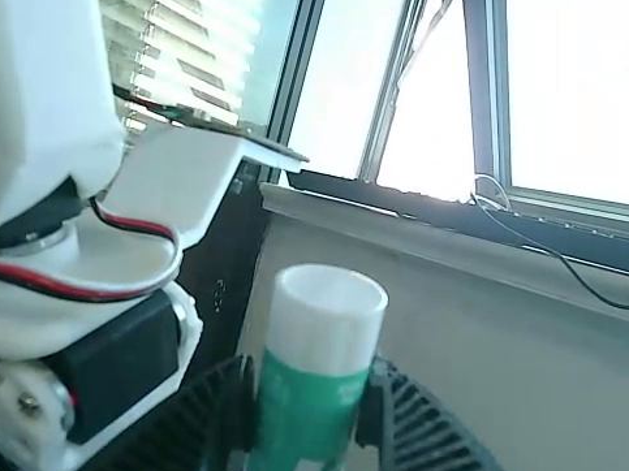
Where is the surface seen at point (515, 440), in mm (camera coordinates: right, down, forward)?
(161, 164, 470)

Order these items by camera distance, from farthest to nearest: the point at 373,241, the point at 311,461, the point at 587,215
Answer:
the point at 587,215 → the point at 373,241 → the point at 311,461

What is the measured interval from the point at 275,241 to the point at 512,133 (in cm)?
43.0

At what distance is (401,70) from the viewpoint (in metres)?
0.849

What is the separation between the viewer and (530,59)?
0.851 meters

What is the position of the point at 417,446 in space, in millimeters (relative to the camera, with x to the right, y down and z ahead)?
(17, 35, 97)

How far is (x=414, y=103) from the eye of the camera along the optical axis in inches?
34.29

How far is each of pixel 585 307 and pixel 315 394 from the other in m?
0.360

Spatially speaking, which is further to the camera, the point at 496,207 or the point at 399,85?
the point at 399,85

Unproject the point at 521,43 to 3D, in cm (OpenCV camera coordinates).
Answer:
(29.2, -27.1, 85.1)

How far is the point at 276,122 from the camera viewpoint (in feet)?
2.511

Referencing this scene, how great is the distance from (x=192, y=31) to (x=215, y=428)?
67.6 cm

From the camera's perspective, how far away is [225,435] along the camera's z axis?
0.111m

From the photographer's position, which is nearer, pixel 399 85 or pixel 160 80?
pixel 160 80

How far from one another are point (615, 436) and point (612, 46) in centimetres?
55.0

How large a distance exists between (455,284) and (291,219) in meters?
0.232

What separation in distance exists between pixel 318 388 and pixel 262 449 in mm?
21

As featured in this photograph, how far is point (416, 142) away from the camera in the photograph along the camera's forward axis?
888 mm

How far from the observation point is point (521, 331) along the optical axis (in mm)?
476

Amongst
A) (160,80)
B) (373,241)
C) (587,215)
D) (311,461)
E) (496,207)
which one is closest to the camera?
(311,461)

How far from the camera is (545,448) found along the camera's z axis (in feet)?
1.485

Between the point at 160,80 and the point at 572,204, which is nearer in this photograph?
the point at 160,80

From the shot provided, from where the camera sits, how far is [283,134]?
0.769m
